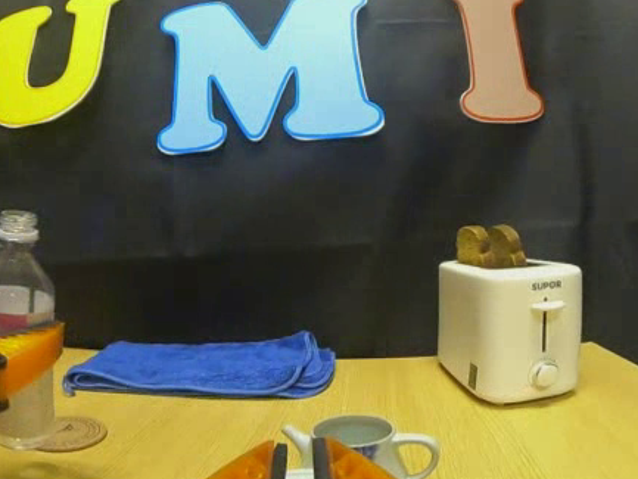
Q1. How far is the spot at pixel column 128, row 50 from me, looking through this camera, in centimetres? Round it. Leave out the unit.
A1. 69

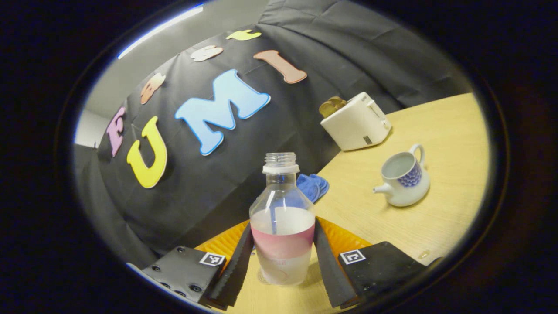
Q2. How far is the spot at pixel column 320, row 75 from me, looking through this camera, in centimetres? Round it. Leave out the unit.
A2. 58

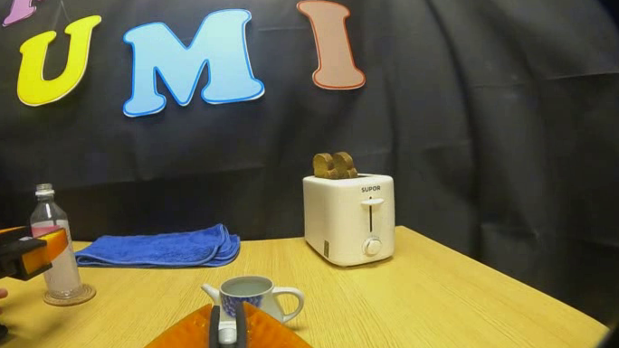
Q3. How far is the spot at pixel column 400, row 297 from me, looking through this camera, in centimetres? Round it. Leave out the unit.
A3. 35

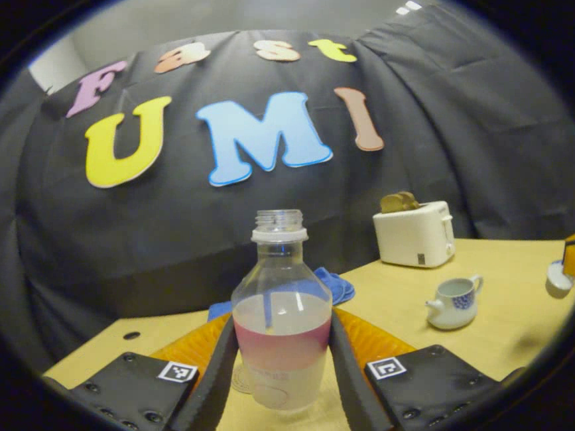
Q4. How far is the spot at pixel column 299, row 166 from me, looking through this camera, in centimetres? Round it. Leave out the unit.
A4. 60

